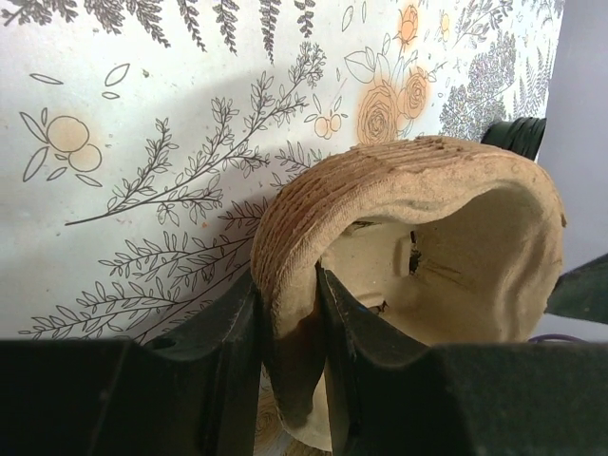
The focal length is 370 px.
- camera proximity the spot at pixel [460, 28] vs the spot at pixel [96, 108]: the spot at pixel [96, 108]
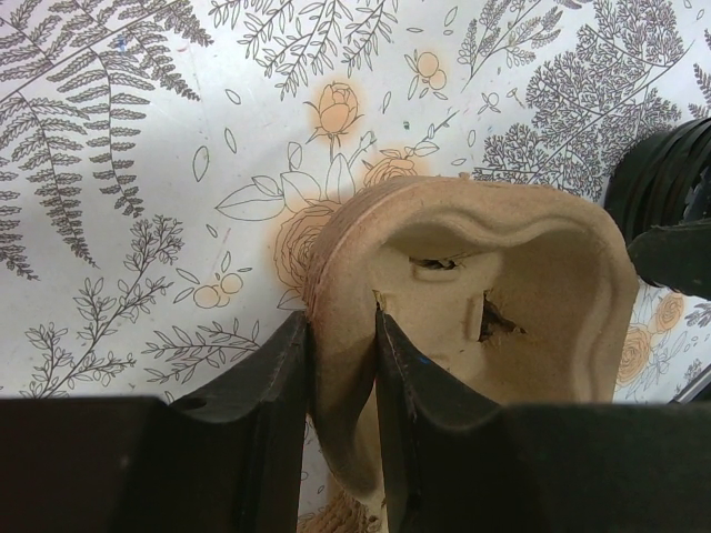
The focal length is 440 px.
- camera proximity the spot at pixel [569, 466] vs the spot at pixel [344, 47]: the spot at pixel [569, 466]
